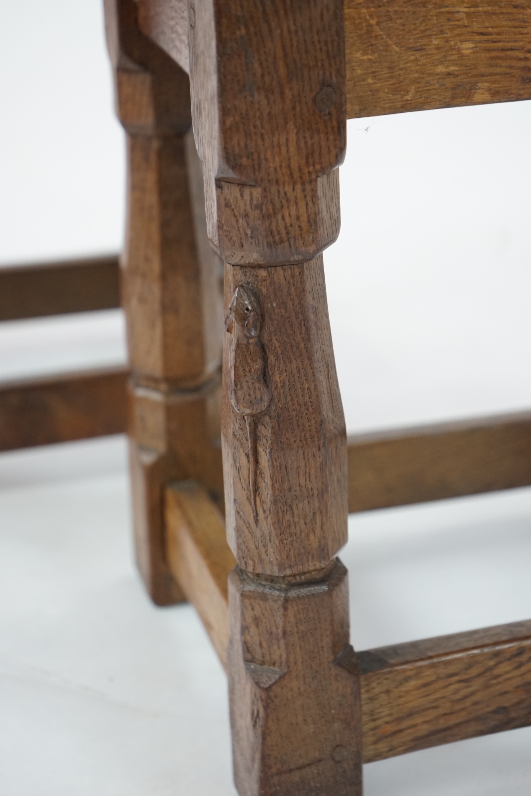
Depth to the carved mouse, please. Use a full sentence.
In this image, the depth of the carved mouse is roughly 69.6 cm.
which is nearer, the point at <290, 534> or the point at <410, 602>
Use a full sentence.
Looking at the point at <290, 534> and the point at <410, 602>, the camera sits closer to the point at <290, 534>.
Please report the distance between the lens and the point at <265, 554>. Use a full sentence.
The camera is separated from the point at <265, 554> by 72.6 cm.
